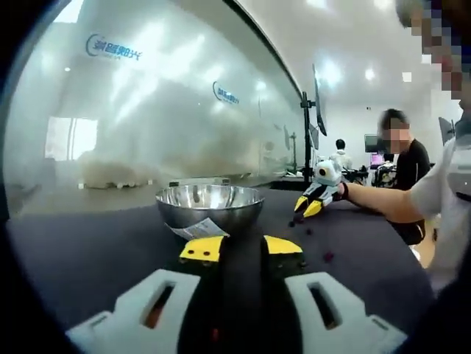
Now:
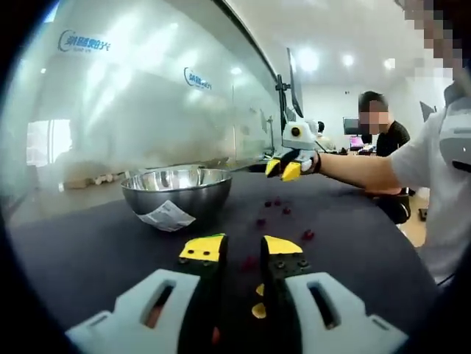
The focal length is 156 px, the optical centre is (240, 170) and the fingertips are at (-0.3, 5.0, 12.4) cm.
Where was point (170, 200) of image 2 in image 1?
[208, 218]
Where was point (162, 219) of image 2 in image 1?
[197, 233]
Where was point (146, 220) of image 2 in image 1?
[178, 233]
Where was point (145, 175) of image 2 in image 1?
[177, 187]
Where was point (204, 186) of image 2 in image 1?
[239, 207]
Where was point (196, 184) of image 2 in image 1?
[227, 200]
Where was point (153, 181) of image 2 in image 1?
[186, 195]
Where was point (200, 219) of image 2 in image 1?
[234, 235]
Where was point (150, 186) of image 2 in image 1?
[183, 200]
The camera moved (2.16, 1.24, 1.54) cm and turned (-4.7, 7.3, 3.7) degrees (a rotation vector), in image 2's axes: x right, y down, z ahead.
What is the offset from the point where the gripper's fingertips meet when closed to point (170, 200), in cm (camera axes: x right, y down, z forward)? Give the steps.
Same point in image 1: (208, 218)
Lens distortion: too large to triangulate
Depth by eye ≈ 16.9 cm
Right of the camera ≈ -8.2 cm
Down from the camera ≈ 3.6 cm
Offset = (right, down, depth) − fingertips = (-8.2, 3.6, 16.9) − (-0.3, 5.0, 12.4) = (-7.9, -1.4, 4.5) cm
Between the fingers? no
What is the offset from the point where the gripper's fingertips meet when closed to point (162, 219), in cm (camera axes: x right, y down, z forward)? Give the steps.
Same point in image 1: (197, 233)
Lens distortion: too large to triangulate
Depth by eye ≈ 17.9 cm
Right of the camera ≈ -10.2 cm
Down from the camera ≈ 6.5 cm
Offset = (right, down, depth) − fingertips = (-10.2, 6.5, 17.9) − (-0.3, 5.0, 12.4) = (-9.9, 1.5, 5.5) cm
Between the fingers? no
